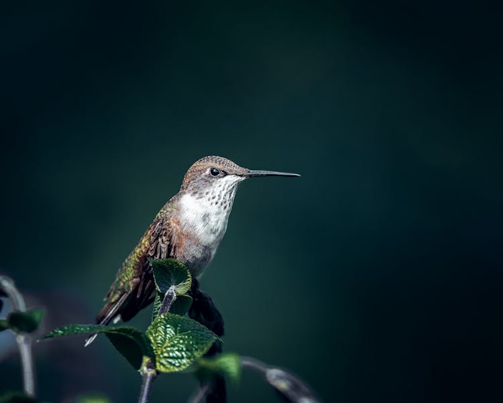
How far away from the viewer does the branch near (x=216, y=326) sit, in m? It's about 0.245 meters away.
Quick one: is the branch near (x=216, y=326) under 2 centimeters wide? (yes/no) yes
